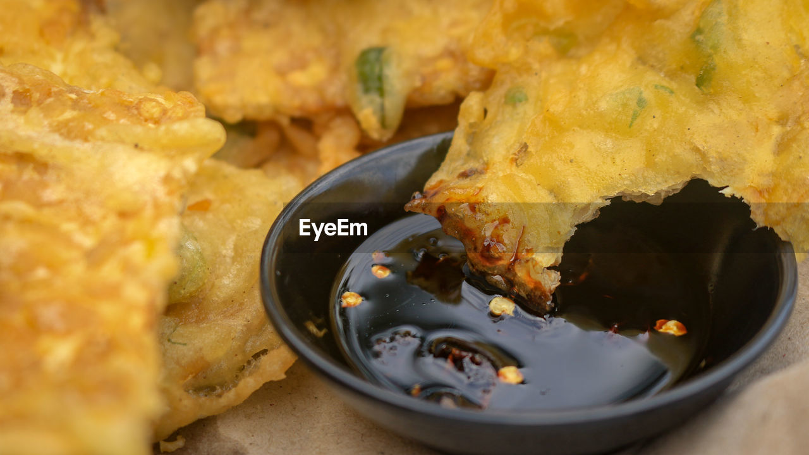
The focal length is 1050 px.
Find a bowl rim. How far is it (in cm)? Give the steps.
Pixel: (502, 416)
Opposite edges: (263, 295), (749, 364)
Size in the image = √((749 − 263)² + (364 − 295)²) = 491 px
Real size ≈ 7.2 cm
Depth = focal length × real size ÷ size in the image = 1050 × 7.2 ÷ 491 = 15.4 cm
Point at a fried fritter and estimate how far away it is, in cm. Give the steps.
Pixel: (222, 297)
Opposite edges: (202, 416), (239, 168)
Size in the image = √((239 − 202)² + (416 − 168)²) = 251 px
Real size ≈ 4.4 cm
Depth = focal length × real size ÷ size in the image = 1050 × 4.4 ÷ 251 = 18.4 cm
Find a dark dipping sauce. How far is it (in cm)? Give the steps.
Pixel: (548, 350)
Opposite edges: (332, 315), (707, 328)
Size in the image = √((707 − 332)² + (328 − 315)²) = 375 px
Real size ≈ 6.3 cm
Depth = focal length × real size ÷ size in the image = 1050 × 6.3 ÷ 375 = 17.6 cm
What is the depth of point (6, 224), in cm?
15.0
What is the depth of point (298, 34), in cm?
22.6
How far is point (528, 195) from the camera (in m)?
0.182
